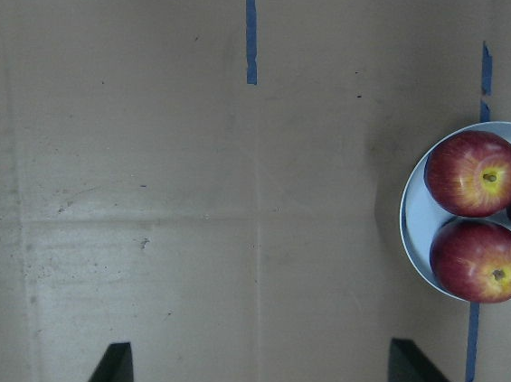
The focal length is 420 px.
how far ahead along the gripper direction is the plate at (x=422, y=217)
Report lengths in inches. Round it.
11 inches
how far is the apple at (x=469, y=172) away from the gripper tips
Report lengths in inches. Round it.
12 inches
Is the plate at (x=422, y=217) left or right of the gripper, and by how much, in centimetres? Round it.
19 centimetres to the right
